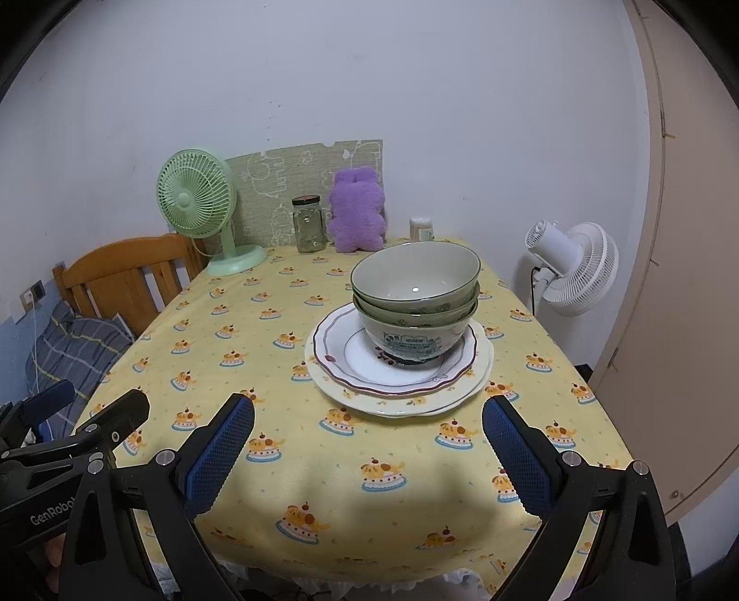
Give the depth of the white floor fan relative to the camera. I need it in centimetres. Format: JSON -> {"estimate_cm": 60.9}
In the actual world, the spot at pixel 511,366 is how far from the table at 259,370, in centimetres? Format: JSON -> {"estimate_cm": 32.2}
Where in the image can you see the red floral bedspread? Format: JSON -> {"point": null}
From the camera's point of view, is the spot at pixel 285,409 or the spot at pixel 575,325 farther away? Format: JSON -> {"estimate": "spot at pixel 575,325"}
If you stretched a string from the spot at pixel 324,123 straight to the green fan at 196,204, how long would it be, in centimetres? Format: JSON -> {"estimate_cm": 38.2}
